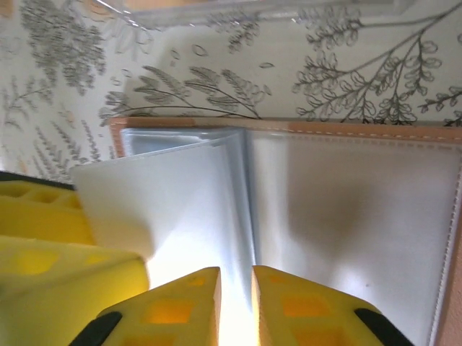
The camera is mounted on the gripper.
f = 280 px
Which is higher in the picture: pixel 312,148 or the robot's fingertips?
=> Pixel 312,148.
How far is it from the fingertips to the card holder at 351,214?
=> Approximately 0.044 meters.
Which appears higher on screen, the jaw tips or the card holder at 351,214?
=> The card holder at 351,214.
